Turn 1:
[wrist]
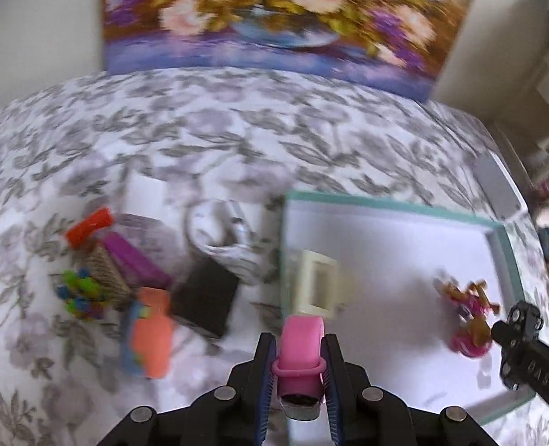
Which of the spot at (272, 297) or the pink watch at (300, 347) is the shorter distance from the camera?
the pink watch at (300, 347)
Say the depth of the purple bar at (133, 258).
21.7 cm
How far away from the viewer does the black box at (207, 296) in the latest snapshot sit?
18.6 cm
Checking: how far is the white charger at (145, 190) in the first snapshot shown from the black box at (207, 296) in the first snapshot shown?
11.6 cm
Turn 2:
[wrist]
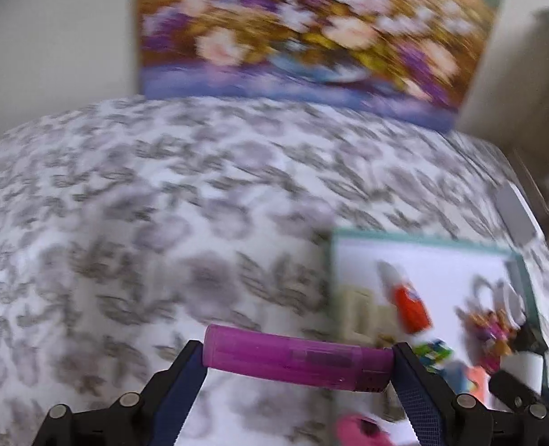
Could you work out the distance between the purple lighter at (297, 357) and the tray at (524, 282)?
36.8 cm
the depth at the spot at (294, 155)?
35.8 cm
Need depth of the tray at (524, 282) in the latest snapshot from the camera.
25.5 cm
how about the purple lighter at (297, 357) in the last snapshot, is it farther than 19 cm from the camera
nope
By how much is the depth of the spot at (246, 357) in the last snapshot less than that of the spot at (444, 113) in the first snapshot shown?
34.1 cm
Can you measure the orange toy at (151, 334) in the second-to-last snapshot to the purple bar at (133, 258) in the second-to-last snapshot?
7.1 cm
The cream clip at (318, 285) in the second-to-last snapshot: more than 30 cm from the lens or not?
nope
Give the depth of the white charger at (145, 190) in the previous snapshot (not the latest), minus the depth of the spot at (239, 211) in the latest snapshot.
-7.4 cm
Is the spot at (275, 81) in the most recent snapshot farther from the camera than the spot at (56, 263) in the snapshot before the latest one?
yep
